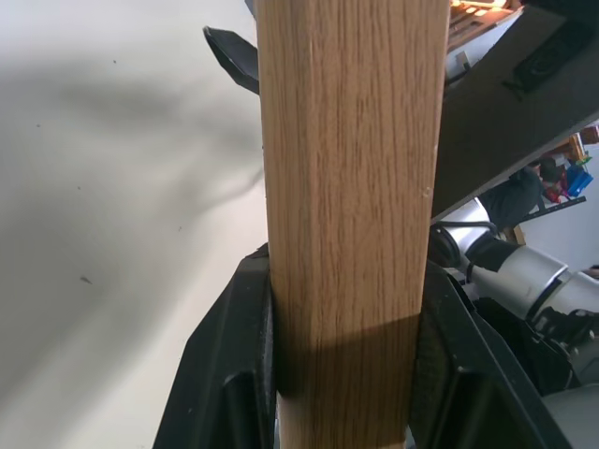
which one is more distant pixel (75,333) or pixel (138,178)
pixel (138,178)
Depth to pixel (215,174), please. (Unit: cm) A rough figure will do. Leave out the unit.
34
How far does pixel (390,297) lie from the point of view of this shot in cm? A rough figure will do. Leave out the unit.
7
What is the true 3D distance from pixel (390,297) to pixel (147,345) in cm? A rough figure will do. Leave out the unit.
20
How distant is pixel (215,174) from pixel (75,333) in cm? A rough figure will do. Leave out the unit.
18
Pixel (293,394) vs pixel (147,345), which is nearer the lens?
pixel (293,394)
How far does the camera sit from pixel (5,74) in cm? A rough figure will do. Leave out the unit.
20
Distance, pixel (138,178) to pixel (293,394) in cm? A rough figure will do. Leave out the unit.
23
